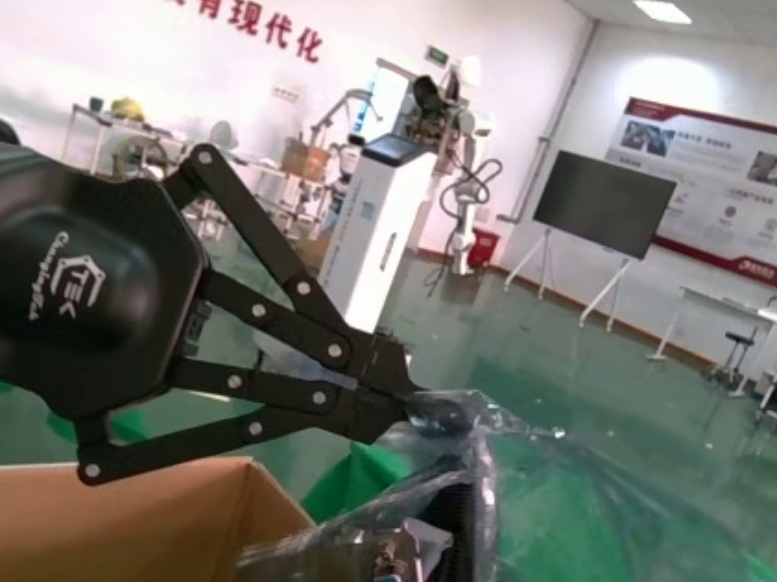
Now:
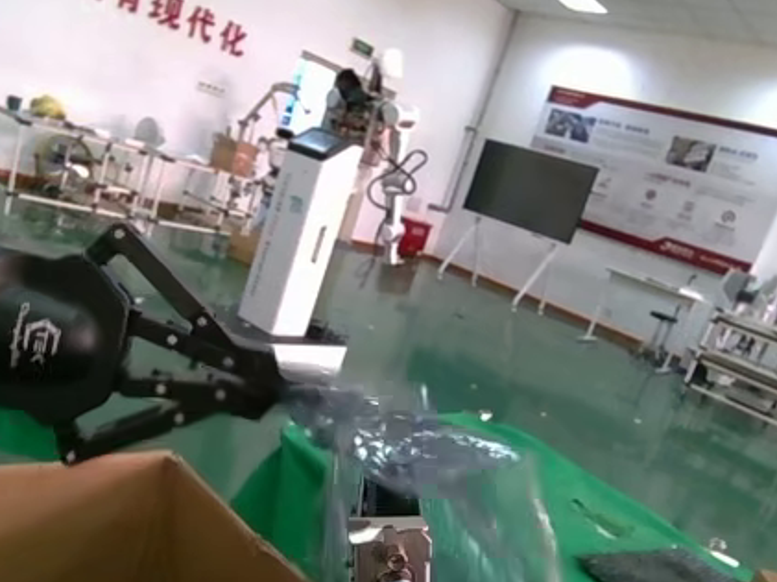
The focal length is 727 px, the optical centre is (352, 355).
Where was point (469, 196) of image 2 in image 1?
[539, 208]
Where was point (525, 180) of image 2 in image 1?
[598, 192]
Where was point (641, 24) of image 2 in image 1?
[727, 35]
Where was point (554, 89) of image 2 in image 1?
[632, 101]
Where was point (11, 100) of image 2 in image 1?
[94, 102]
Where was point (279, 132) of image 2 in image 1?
[351, 138]
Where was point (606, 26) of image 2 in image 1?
[690, 37]
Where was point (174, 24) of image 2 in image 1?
[252, 30]
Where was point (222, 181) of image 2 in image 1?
[292, 186]
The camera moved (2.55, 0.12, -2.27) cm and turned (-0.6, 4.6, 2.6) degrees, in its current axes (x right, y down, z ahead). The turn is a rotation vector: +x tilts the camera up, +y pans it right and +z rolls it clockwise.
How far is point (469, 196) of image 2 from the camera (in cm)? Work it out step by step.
Match in image 1: (539, 208)
Lens distortion: small
With the camera's turn undone = (539, 208) rotated by (0.6, -4.6, -2.6) degrees = (471, 196)
Parallax in x = 471 - 469 = 2 px, too small to triangulate
Estimated depth ~ 802.3 cm
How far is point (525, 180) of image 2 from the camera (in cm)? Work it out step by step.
Match in image 1: (598, 192)
Lens distortion: small
With the camera's turn undone = (598, 192) rotated by (0.6, -4.6, -2.6) degrees = (527, 178)
Parallax in x = 527 - 525 = 2 px, too small to triangulate
Estimated depth ~ 769.4 cm
